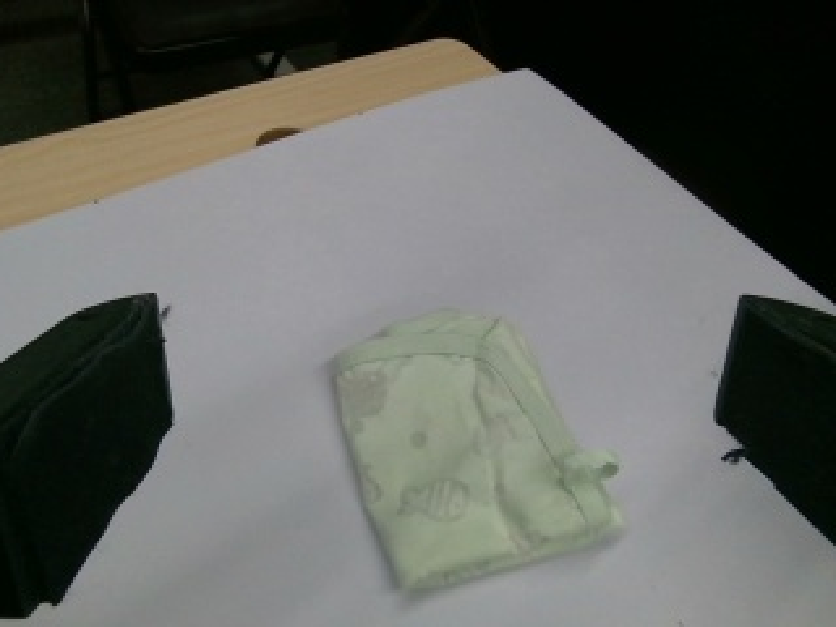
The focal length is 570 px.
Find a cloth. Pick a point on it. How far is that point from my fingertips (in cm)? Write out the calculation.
Where the fingertips would meet: pixel (458, 323), depth ≈ 11.2 cm
Cloth: pixel (468, 453), depth ≈ 27.3 cm
Forward = object depth − fingertip depth = 27.3 − 11.2 = 16.1 cm
Right of the fingertips ≈ 2.0 cm
Down from the fingertips ≈ 6.5 cm
Total distance = √(forward² + right² + down²) = √(16.1² + 2.0² + 6.5²) = 17.5 cm
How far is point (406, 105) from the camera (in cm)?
45.6
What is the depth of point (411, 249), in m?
0.368
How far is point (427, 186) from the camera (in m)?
0.405
